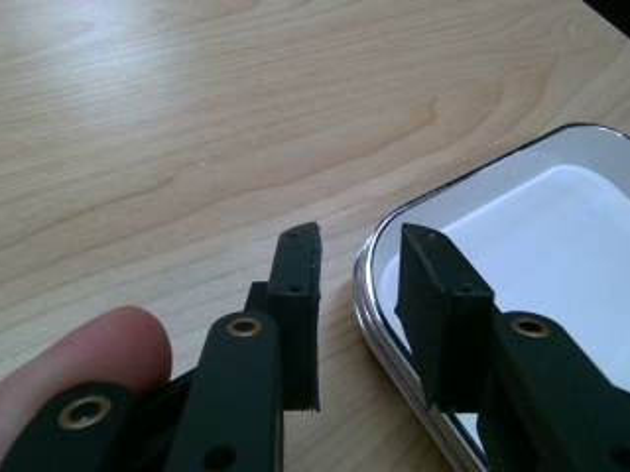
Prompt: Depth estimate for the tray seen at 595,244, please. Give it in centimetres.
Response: About 17.5 cm.

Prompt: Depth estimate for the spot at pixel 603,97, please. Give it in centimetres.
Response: About 25.4 cm.

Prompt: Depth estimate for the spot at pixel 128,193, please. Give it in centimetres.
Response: About 15.0 cm.

